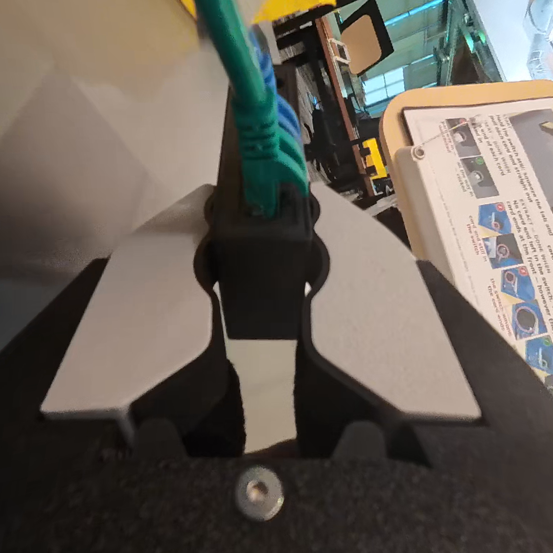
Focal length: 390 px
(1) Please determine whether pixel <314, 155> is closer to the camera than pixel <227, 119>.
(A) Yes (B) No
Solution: (B) No
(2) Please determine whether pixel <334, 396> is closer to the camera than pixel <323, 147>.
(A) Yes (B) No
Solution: (A) Yes
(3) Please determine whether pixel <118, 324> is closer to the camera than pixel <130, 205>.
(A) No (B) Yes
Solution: (B) Yes
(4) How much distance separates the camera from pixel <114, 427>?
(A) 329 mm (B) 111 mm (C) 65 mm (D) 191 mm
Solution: (C) 65 mm
